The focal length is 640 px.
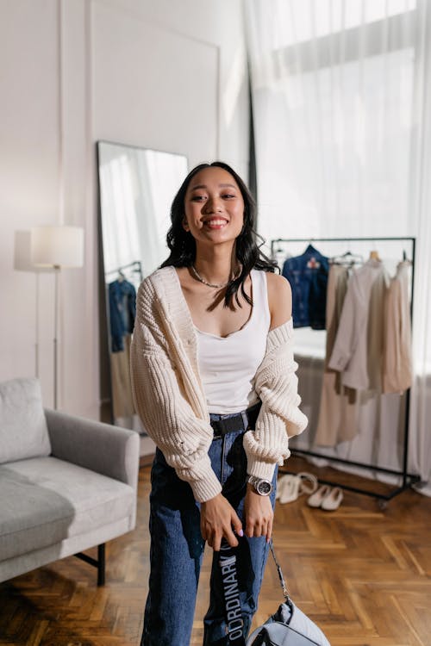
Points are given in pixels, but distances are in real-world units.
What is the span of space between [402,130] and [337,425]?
190 centimetres

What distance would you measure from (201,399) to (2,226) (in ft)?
8.27

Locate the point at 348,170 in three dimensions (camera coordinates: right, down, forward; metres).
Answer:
(0.90, -1.03, 4.33)

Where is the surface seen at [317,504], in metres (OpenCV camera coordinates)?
(0.58, 1.04, 3.67)

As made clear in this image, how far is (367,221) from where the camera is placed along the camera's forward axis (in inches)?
168

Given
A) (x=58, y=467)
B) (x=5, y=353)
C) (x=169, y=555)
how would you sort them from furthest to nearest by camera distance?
(x=5, y=353), (x=58, y=467), (x=169, y=555)

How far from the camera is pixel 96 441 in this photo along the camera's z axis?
9.39 ft

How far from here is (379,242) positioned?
422 cm

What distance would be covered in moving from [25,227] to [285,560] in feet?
7.60

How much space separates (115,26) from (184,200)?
2.97m

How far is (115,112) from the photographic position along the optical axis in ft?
13.5

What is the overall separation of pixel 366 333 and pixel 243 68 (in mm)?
2417

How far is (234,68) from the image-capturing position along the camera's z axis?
15.9 ft

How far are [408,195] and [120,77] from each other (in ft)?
6.54

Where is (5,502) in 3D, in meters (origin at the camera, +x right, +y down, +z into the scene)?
(-0.79, 0.68, 2.41)

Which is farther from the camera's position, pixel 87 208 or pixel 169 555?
pixel 87 208

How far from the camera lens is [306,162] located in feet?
15.0

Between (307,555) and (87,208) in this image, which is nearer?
(307,555)

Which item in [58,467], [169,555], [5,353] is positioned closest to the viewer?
[169,555]

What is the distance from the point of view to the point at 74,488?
2602 millimetres

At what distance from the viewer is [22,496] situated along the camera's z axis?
8.13ft

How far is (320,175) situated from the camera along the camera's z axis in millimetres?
4500

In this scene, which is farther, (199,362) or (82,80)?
(82,80)
